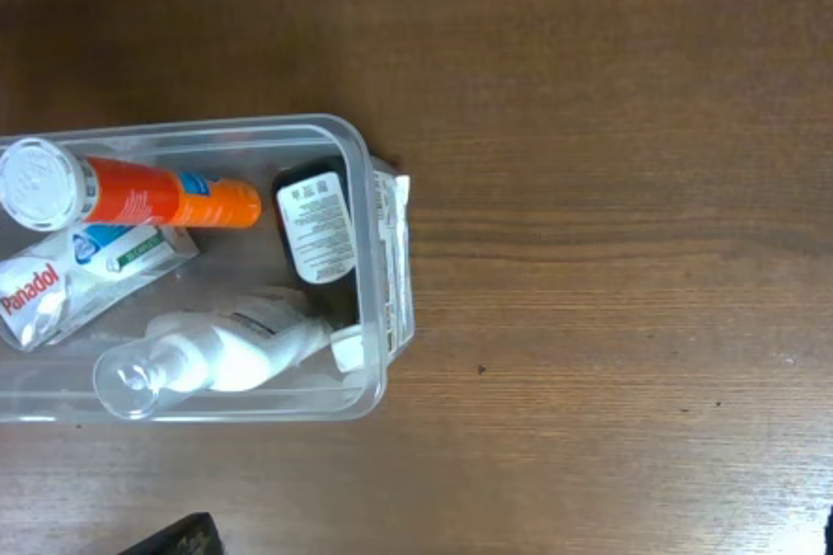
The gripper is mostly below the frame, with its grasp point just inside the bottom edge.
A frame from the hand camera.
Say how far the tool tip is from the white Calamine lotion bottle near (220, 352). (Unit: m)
0.21 m

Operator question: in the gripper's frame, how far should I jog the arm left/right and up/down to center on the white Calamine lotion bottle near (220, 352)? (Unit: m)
left: 0.12 m / down: 0.05 m

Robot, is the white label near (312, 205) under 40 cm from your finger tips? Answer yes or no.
yes

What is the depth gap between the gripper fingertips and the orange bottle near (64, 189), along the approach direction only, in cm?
15 cm

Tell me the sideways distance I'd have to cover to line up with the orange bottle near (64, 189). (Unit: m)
left: 0.17 m

